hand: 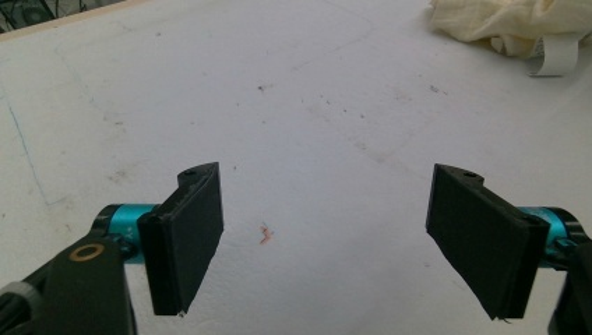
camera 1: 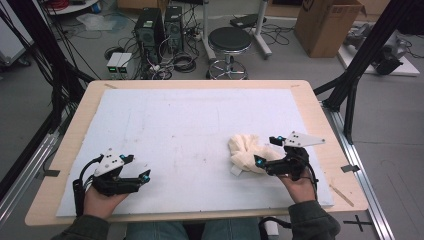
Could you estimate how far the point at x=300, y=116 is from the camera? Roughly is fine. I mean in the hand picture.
0.24m
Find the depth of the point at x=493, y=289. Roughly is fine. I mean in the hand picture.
0.07m
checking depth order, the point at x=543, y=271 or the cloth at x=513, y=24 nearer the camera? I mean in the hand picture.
The point at x=543, y=271
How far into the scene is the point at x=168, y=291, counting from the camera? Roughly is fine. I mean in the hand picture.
0.07m
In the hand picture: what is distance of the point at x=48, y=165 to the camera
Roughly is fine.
0.21m
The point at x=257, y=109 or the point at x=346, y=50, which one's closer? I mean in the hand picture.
The point at x=257, y=109
